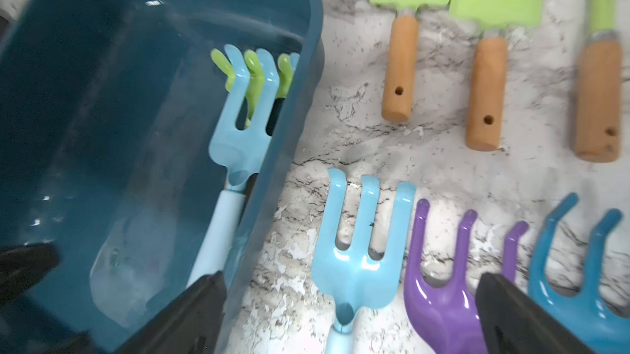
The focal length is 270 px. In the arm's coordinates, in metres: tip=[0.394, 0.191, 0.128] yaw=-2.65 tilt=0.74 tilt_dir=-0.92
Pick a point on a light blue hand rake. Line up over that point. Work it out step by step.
Light blue hand rake: at (359, 280)
Where the gripper would land: (365, 253)
Error right in the image ≈ -0.005 m
Error up in the image ≈ -0.016 m
Image right, in the arm's axes = (cos(yaw), sin(yaw)) = (cos(-2.65), sin(-2.65)) = (-0.882, -0.472)
Image up, in the arm's axes = (-sin(yaw), cos(yaw)) = (0.472, -0.882)
Move = error right × image right + error up × image up = -0.005 × (-0.882, -0.472) + (-0.016) × (0.472, -0.882) = (-0.003, 0.016) m
Goal = tip + move = (0.394, 0.191) + (-0.003, 0.016) = (0.391, 0.207) m
Distance to move = √((-0.003)² + 0.016²) = 0.016 m
Lined up already (within 0.02 m)? 0.016 < 0.02, so yes
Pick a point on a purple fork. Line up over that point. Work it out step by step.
Purple fork: at (443, 316)
Where the gripper would land: (365, 253)
Error right in the image ≈ 0.051 m
Error up in the image ≈ -0.035 m
Image right, in the arm's axes = (cos(yaw), sin(yaw)) = (cos(-2.65), sin(-2.65)) = (-0.882, -0.472)
Image up, in the arm's axes = (-sin(yaw), cos(yaw)) = (0.472, -0.882)
Move = error right × image right + error up × image up = 0.051 × (-0.882, -0.472) + (-0.035) × (0.472, -0.882) = (-0.062, 0.007) m
Goal = tip + move = (0.394, 0.191) + (-0.062, 0.007) = (0.332, 0.198) m
Distance to move = √((-0.062)² + 0.007²) = 0.062 m
Lined up already (within 0.02 m)? 0.062 ≥ 0.02, so no
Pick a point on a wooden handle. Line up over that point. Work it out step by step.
Wooden handle: at (402, 53)
Where the gripper would land: (365, 253)
Error right in the image ≈ 0.031 m
Error up in the image ≈ 0.139 m
Image right, in the arm's axes = (cos(yaw), sin(yaw)) = (cos(-2.65), sin(-2.65)) = (-0.882, -0.472)
Image up, in the arm's axes = (-sin(yaw), cos(yaw)) = (0.472, -0.882)
Move = error right × image right + error up × image up = 0.031 × (-0.882, -0.472) + 0.139 × (0.472, -0.882) = (0.038, -0.137) m
Goal = tip + move = (0.394, 0.191) + (0.038, -0.137) = (0.432, 0.054) m
Distance to move = √(0.038² + (-0.137)²) = 0.142 m
Lined up already (within 0.02 m)? 0.142 ≥ 0.02, so no
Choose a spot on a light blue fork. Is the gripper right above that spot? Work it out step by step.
Light blue fork: at (237, 148)
Where the gripper would land: (365, 253)
Error right in the image ≈ -0.094 m
Error up in the image ≈ 0.070 m
Image right, in the arm's axes = (cos(yaw), sin(yaw)) = (cos(-2.65), sin(-2.65)) = (-0.882, -0.472)
Image up, in the arm's axes = (-sin(yaw), cos(yaw)) = (0.472, -0.882)
Move = error right × image right + error up × image up = -0.094 × (-0.882, -0.472) + 0.070 × (0.472, -0.882) = (0.116, -0.017) m
Goal = tip + move = (0.394, 0.191) + (0.116, -0.017) = (0.510, 0.174) m
Distance to move = √(0.116² + (-0.017)²) = 0.117 m
Lined up (within 0.02 m)? 0.117 ≥ 0.02, so no
